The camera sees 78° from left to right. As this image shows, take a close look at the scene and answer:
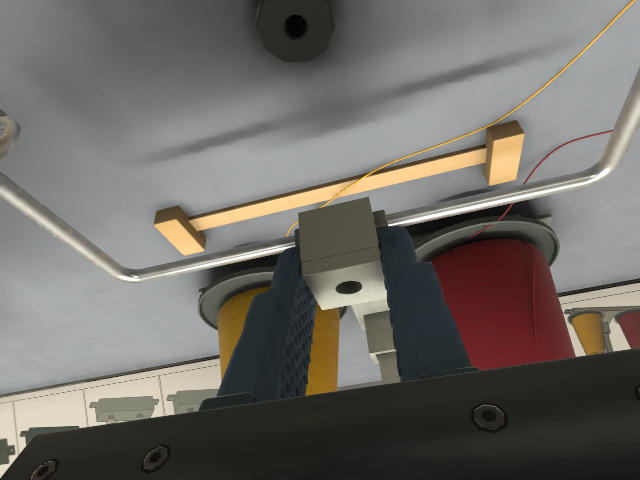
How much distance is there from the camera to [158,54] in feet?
0.56

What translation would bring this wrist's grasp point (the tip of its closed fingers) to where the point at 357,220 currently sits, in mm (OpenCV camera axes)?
(3, -14, -13)

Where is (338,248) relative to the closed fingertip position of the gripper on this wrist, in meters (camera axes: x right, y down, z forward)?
(-0.004, -0.005, -0.018)

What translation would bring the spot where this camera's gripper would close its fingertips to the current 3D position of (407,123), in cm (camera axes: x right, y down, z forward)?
(3.6, -6.9, 5.7)

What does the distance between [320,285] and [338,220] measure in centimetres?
2.4

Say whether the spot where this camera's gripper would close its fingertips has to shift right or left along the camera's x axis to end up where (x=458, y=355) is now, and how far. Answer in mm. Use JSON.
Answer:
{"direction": "right", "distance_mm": 18}

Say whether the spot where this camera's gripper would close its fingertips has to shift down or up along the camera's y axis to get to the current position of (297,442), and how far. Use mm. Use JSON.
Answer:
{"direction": "down", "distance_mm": 22}

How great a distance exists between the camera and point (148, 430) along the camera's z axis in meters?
0.07

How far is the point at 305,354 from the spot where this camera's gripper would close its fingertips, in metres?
0.04

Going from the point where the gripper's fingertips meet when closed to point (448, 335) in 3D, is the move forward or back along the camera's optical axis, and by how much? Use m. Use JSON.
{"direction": "back", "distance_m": 0.065}

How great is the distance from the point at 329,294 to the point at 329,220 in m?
0.03

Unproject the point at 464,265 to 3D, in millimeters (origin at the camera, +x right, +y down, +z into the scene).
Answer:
(88, 16, 242)

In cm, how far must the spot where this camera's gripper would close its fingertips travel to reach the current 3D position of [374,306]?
20.5

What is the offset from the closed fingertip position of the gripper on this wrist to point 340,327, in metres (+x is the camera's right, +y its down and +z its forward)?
(0.011, 0.083, 0.260)

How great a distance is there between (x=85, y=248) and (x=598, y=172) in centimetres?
18.5

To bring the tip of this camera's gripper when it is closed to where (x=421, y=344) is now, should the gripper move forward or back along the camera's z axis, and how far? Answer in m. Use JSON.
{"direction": "back", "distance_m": 0.066}

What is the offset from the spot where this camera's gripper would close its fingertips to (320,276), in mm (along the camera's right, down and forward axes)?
(-10, 5, -20)

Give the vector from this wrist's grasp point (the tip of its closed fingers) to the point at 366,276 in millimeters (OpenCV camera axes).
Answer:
(5, 5, -18)

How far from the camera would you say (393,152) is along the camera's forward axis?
8.84 inches

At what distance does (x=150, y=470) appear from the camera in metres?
0.06
